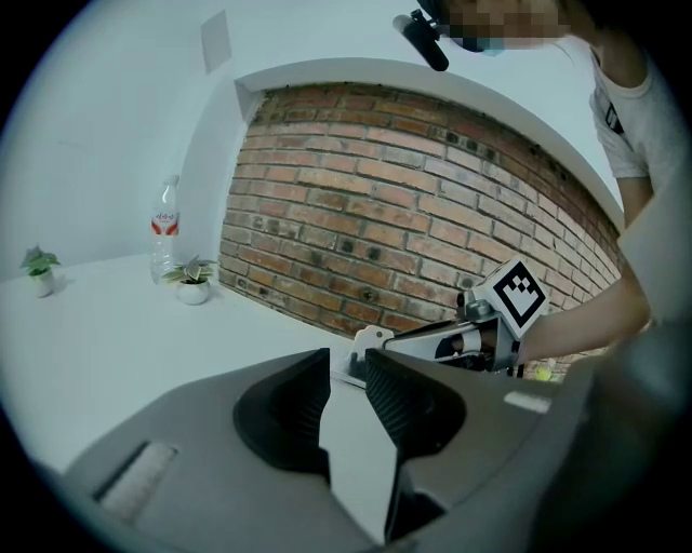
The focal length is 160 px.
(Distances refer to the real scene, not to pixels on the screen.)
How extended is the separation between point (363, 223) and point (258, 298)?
1.454 ft

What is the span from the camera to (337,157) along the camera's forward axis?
0.42 m

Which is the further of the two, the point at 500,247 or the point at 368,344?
the point at 500,247

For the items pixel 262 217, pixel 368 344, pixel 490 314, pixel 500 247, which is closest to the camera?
pixel 490 314

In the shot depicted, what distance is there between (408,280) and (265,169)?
58.2cm

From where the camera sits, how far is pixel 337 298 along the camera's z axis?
0.49m

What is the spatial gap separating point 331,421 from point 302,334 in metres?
0.15

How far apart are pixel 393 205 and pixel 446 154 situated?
0.23 meters

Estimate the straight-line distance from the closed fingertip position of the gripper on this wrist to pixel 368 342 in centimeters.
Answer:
9.6

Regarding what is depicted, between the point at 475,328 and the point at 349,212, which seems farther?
the point at 349,212

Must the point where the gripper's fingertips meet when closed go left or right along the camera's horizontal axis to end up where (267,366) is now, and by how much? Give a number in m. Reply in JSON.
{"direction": "left", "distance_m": 0.045}

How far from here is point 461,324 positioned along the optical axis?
15.3 centimetres

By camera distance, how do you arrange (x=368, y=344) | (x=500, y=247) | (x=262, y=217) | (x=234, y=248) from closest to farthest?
1. (x=368, y=344)
2. (x=500, y=247)
3. (x=262, y=217)
4. (x=234, y=248)

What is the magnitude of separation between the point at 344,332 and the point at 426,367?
0.47 metres

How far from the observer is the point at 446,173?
14.82 inches

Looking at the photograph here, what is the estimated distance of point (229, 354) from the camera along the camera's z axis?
6.92 inches

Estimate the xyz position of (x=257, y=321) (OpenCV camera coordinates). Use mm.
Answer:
(-160, 84, 260)

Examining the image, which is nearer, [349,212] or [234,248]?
[349,212]

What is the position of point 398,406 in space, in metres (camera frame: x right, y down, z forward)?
(0.024, 0.063, 0.063)

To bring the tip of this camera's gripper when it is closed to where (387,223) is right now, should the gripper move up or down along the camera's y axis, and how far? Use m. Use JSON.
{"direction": "up", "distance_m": 0.193}

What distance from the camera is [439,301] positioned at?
1.437 feet

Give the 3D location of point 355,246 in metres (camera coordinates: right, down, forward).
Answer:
(0.018, -0.077, 0.454)

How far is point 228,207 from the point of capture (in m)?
0.51

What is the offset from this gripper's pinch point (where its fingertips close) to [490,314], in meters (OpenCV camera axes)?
(0.137, -0.011, 0.024)

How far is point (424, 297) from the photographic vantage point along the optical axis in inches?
17.48

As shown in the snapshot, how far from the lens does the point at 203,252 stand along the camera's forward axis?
0.48m

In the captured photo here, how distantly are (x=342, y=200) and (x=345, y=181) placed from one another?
0.06 m
